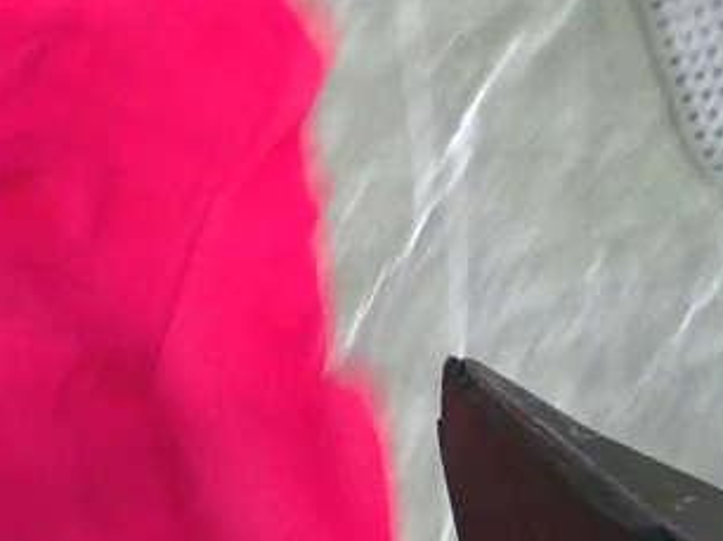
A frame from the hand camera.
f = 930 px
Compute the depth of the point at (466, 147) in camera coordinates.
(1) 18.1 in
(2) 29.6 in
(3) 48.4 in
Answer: (1)
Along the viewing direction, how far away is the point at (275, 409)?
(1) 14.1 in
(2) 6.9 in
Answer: (1)
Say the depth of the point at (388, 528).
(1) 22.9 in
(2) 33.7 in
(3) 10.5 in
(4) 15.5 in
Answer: (4)
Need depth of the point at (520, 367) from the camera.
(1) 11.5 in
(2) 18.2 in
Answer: (2)
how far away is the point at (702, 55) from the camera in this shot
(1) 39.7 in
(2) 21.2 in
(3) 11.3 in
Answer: (2)
